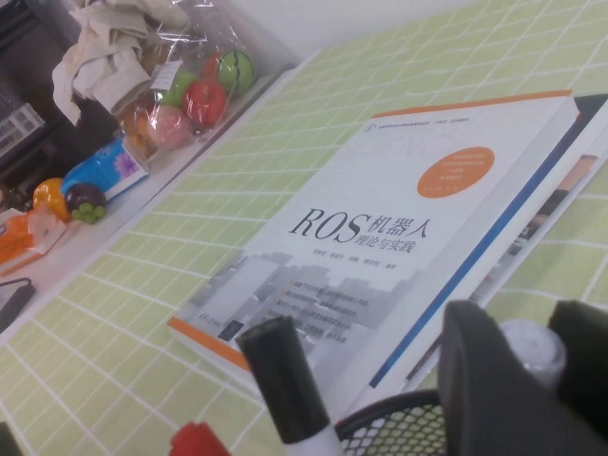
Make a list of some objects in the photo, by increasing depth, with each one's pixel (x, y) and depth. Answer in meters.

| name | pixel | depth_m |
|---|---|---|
| white book | [370, 251] | 0.354 |
| orange plastic package | [25, 237] | 0.969 |
| orange fruit | [48, 193] | 1.018 |
| clear plastic fruit bag | [196, 63] | 1.148 |

